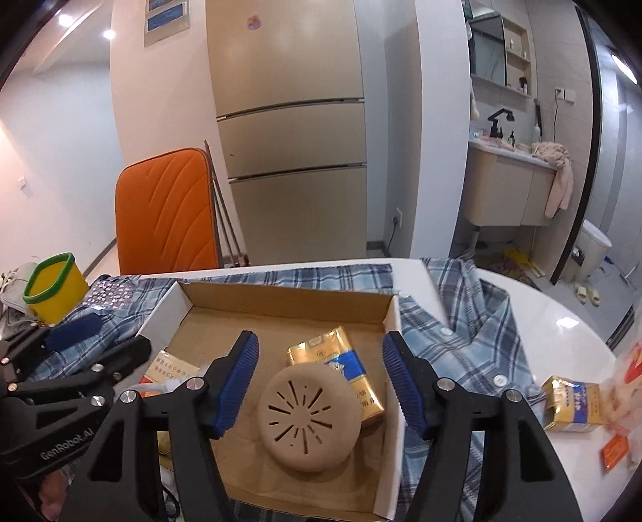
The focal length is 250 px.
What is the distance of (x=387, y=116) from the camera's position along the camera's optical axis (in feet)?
3.777

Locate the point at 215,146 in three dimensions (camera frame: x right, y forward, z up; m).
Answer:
(-0.597, 1.178, 0.702)

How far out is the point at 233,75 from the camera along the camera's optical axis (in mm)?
596

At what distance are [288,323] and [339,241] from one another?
79.1 centimetres

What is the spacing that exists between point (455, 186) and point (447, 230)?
232 mm

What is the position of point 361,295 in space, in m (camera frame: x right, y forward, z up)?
(0.037, 0.218, -0.022)

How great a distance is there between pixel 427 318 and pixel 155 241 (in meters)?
0.512

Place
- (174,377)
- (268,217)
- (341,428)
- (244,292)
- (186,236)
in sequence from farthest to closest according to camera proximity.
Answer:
(268,217) > (186,236) > (244,292) > (174,377) > (341,428)

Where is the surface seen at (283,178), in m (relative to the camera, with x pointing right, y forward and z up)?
(-0.133, 0.840, 0.334)

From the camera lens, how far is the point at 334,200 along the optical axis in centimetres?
90.3

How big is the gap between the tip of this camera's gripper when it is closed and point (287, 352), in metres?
0.084

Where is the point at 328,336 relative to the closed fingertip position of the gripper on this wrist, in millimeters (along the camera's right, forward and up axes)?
(5, 79, -20)

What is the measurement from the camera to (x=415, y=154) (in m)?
0.922

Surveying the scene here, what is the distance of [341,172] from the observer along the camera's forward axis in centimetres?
83.7

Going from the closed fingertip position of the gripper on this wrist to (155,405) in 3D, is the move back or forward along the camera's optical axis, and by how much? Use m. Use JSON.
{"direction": "back", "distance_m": 0.068}

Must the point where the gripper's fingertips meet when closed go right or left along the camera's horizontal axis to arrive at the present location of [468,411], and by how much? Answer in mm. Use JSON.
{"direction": "right", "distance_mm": 45}

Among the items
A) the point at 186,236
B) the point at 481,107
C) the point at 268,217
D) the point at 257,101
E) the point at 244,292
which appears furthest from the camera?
the point at 481,107

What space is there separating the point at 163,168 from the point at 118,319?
0.917 ft

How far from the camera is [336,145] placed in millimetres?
777

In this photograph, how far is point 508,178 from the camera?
0.894 metres

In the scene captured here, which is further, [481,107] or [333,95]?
[481,107]

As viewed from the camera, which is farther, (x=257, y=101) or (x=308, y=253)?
(x=308, y=253)

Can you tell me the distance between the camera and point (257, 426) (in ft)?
0.538

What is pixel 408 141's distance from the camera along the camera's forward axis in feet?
3.153

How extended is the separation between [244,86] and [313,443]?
3.000ft

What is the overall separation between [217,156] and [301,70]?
804 mm

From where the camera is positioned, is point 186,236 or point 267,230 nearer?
point 186,236
